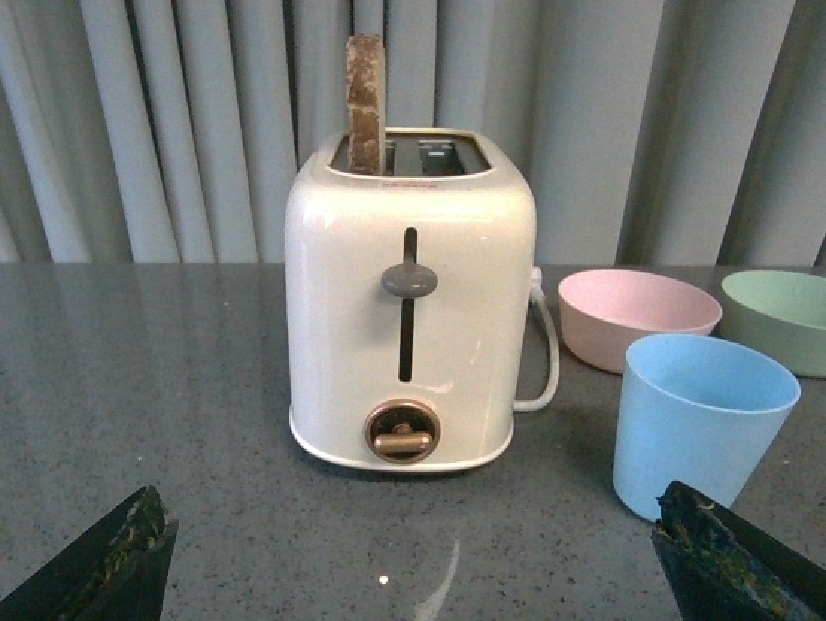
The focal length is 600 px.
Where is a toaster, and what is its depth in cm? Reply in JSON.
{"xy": [410, 260], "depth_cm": 26.6}
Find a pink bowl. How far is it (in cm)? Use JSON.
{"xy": [612, 306], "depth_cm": 50.8}
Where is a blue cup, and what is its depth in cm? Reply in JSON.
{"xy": [704, 409], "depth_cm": 25.9}
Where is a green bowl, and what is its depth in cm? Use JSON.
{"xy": [782, 294], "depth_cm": 49.9}
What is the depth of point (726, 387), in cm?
31.4
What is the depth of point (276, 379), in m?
0.438
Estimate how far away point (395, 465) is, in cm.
31.4
